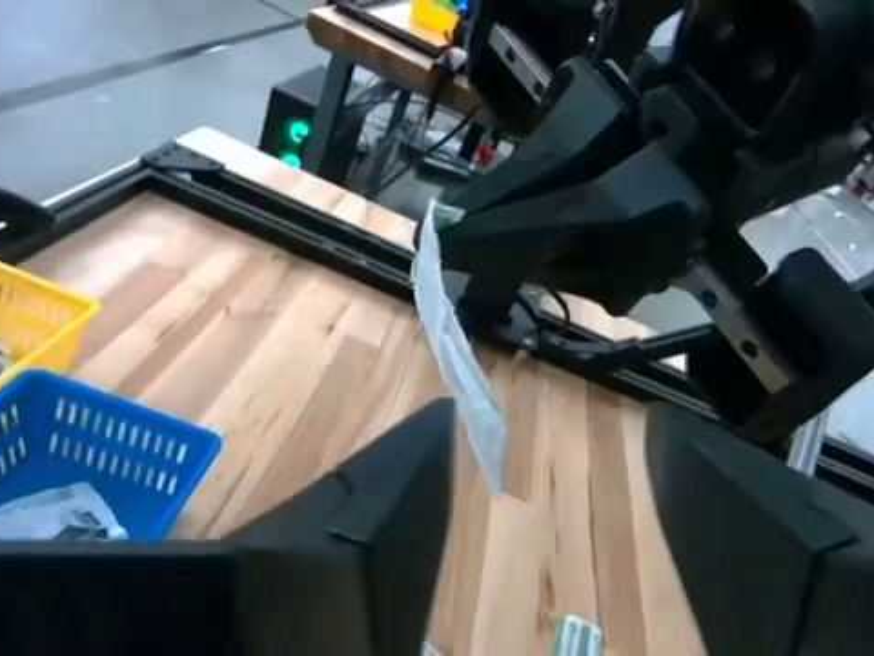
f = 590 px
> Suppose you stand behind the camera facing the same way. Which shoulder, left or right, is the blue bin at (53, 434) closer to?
left
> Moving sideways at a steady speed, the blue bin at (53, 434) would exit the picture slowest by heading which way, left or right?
right
